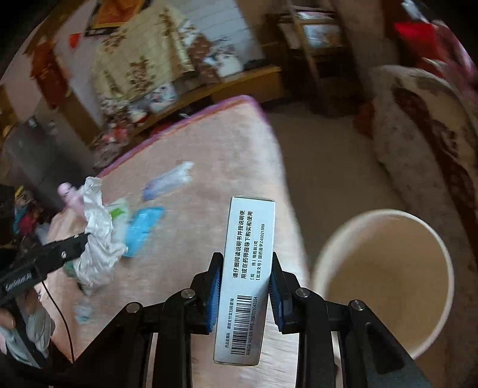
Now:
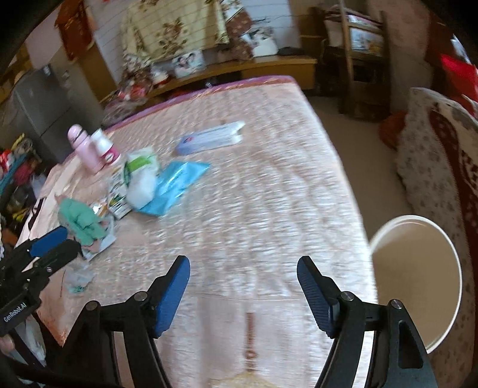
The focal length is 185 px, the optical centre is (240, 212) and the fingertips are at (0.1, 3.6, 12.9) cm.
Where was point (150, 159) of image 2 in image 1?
[124, 208]
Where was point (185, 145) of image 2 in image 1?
[149, 191]
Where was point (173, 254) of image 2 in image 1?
[144, 285]
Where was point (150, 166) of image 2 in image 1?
[124, 215]
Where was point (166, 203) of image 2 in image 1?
[133, 246]
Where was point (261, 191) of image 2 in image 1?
[203, 226]
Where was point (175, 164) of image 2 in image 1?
[139, 211]
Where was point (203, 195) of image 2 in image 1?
[161, 235]
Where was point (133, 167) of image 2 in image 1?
[113, 216]
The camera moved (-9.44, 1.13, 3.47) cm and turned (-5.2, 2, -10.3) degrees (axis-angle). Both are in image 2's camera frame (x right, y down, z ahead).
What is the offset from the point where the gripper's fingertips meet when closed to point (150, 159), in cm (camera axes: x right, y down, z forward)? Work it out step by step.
In image 1: (124, 208)
Lens distortion: too large to triangulate
Depth by eye ≈ 28.8 cm
Right of the camera ≈ -15.8 cm
Down from the camera ≈ -9.3 cm
From the fingertips = (right, down, depth) - fingertips = (-15.8, -9.3, 28.8) - (0.1, 3.6, 12.9) = (-15.9, -12.9, 15.9) cm
Between the fingers? no
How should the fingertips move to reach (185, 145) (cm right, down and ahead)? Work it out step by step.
In image 1: (149, 191)
Lens distortion: too large to triangulate
Depth by eye ≈ 31.3 cm
Right of the camera ≈ -10.1 cm
Down from the camera ≈ -12.3 cm
From the fingertips = (right, down, depth) - fingertips = (-10.1, -12.3, 31.3) - (0.1, 3.6, 12.9) = (-10.2, -15.9, 18.4) cm
Between the fingers? no
